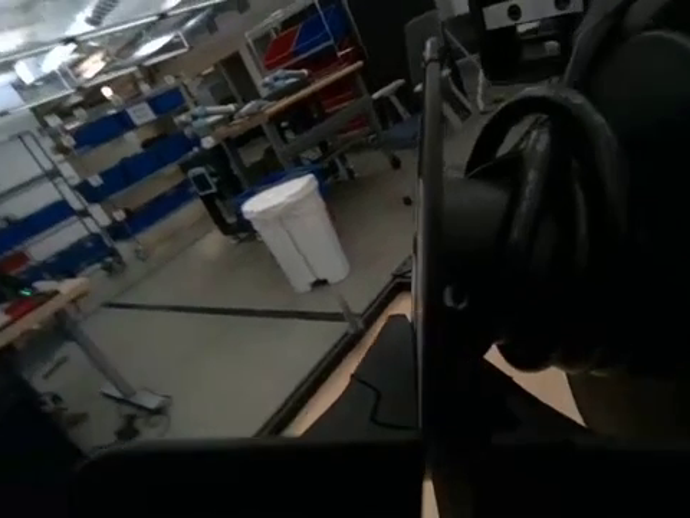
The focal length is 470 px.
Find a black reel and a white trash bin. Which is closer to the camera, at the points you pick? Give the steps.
Black reel: at (582, 275), depth ≈ 10.0 cm
White trash bin: at (285, 213), depth ≈ 255.3 cm
Depths: 10.0 < 255.3
Closer: black reel
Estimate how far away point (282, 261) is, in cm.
276.8
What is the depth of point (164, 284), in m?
4.18
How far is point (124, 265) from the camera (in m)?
5.04
